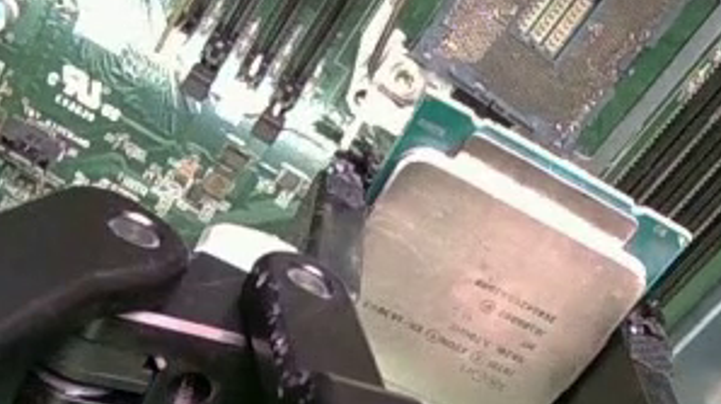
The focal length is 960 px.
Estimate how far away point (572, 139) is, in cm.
26.1
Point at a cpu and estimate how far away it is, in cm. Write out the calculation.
Location: (492, 313)
Edges: (363, 222), (603, 343)
Apparent size = √((603 − 363)² + (343 − 222)²) = 269 px
Real size ≈ 4.2 cm
Distance from the camera = focal length × real size / apparent size = 960 × 4.2 / 269 = 15.0 cm
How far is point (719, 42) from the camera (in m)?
0.25
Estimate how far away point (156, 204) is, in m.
0.28
